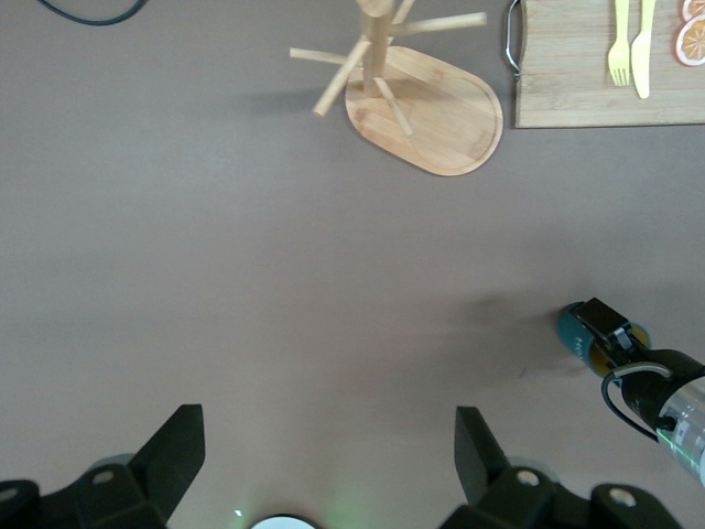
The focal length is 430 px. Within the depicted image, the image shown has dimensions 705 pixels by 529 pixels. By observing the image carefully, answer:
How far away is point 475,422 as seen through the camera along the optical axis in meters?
0.135

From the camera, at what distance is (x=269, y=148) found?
59.8cm

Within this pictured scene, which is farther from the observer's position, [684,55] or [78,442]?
[78,442]

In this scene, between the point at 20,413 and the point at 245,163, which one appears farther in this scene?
the point at 20,413

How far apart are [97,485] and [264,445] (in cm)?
63.5

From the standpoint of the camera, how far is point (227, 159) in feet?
1.976

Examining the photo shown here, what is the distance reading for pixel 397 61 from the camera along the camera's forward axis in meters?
0.561

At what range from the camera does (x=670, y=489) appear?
0.680 meters

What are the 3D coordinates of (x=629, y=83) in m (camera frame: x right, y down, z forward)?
(0.357, -0.243, 0.552)

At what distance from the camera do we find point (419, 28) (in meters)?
0.344

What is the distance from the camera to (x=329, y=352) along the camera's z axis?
65.2 cm

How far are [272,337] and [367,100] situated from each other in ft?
1.207

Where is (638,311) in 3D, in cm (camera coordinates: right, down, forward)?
(41.8, 6.2, 62.7)

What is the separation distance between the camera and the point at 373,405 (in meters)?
0.667

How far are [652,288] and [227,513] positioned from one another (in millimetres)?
760

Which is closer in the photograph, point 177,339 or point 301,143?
point 301,143

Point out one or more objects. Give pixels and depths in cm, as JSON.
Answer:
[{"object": "cup", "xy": [575, 331], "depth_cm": 57.9}, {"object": "rack", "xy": [424, 105], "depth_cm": 57.1}]

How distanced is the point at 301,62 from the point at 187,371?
1.600 ft
